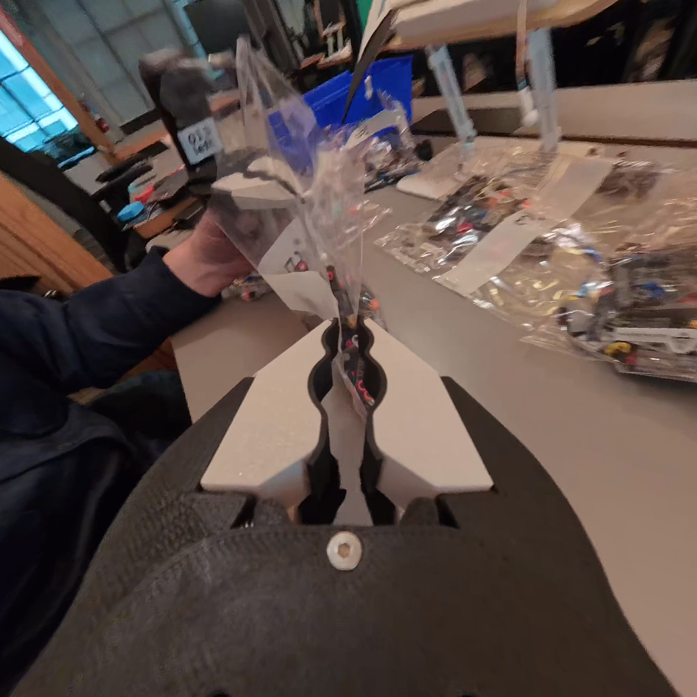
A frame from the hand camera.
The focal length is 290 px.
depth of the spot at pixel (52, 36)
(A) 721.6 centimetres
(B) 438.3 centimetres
(B)
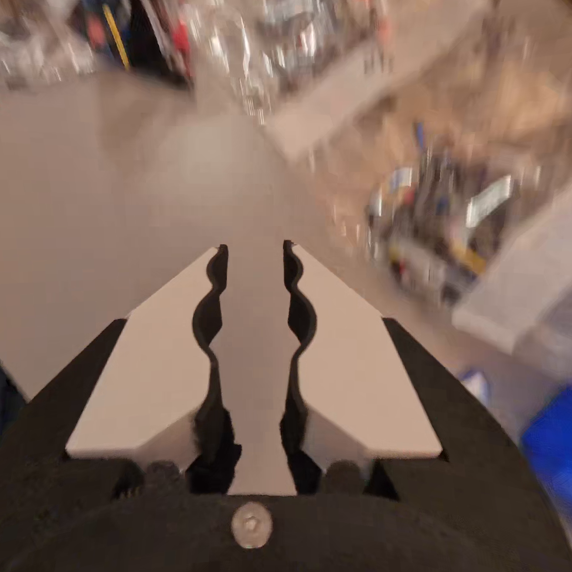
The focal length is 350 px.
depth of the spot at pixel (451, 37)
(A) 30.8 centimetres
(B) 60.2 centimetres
(A)
